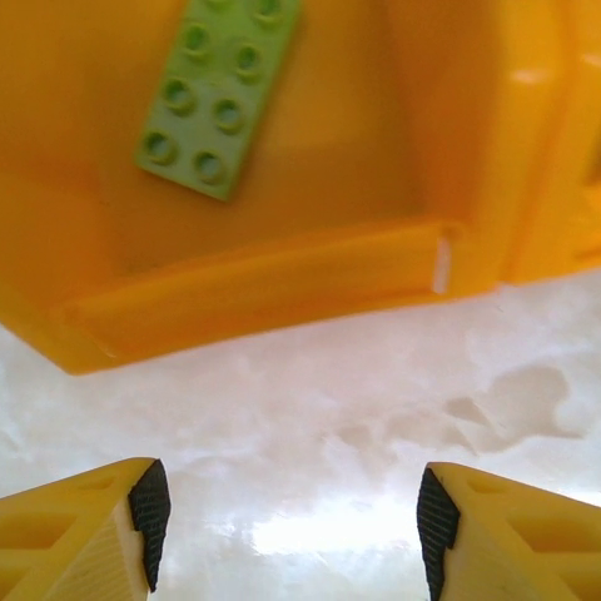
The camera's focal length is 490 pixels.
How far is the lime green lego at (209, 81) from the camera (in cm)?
14.8
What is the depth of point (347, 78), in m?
0.153
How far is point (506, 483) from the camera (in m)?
0.080
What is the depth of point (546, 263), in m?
0.118
